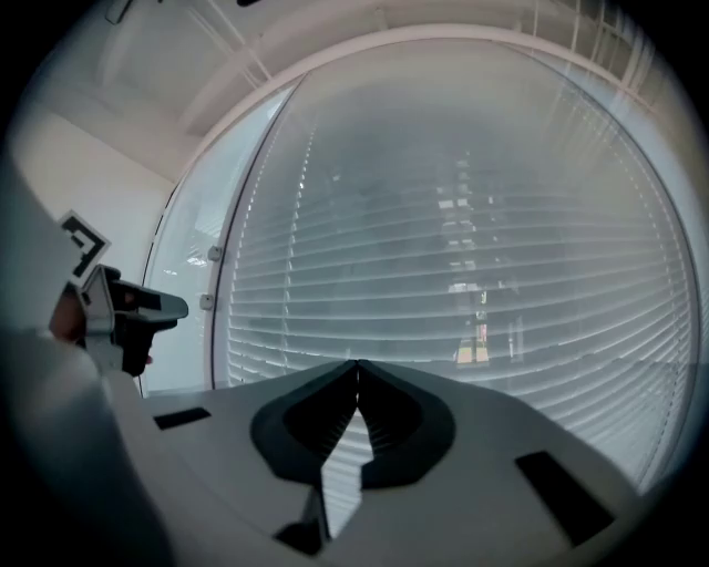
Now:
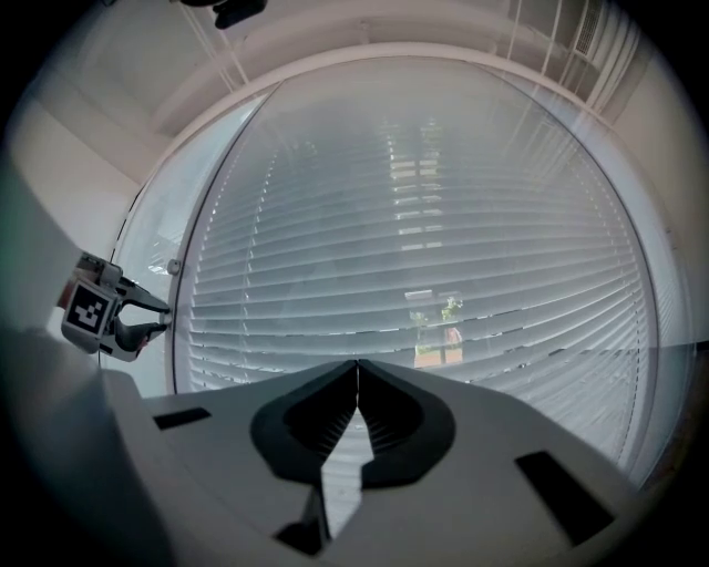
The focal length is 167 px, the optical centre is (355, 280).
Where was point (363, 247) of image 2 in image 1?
[399, 243]
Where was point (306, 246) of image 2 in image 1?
[341, 243]
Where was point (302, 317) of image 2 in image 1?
[339, 312]
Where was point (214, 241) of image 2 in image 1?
[251, 239]
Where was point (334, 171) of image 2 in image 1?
[364, 166]
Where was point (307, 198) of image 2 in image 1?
[340, 195]
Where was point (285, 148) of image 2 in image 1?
[313, 146]
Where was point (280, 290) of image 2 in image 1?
[318, 286]
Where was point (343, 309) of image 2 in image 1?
[379, 305]
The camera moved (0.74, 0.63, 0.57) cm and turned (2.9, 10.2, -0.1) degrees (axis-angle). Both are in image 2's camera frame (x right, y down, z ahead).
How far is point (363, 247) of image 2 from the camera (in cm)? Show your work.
In image 1: (399, 243)
Lens distortion: small
Without the rotation = (399, 243) rotated by (-2.9, -10.2, 0.1) degrees = (368, 253)
Disparity in y = 253 - 247 = 6 px, too small to triangulate
Depth by eye ≈ 21.4 cm
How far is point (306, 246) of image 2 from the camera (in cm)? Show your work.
In image 1: (341, 243)
Lens distortion: small
Without the rotation = (341, 243) rotated by (-2.9, -10.2, 0.1) degrees = (311, 251)
Disparity in x = 311 - 306 = 5 px, too small to triangulate
Depth by eye ≈ 23.0 cm
